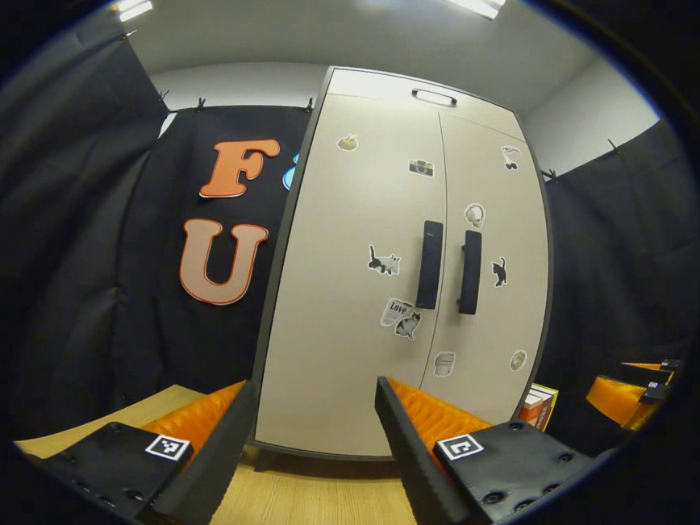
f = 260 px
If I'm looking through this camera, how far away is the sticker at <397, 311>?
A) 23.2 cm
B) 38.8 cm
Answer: B
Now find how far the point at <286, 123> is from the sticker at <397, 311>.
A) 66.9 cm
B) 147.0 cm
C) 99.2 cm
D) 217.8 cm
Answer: C
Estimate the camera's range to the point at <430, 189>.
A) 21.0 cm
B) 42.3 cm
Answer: B
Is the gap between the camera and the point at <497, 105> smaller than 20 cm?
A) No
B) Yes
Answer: A
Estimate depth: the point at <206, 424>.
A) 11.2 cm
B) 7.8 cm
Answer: B
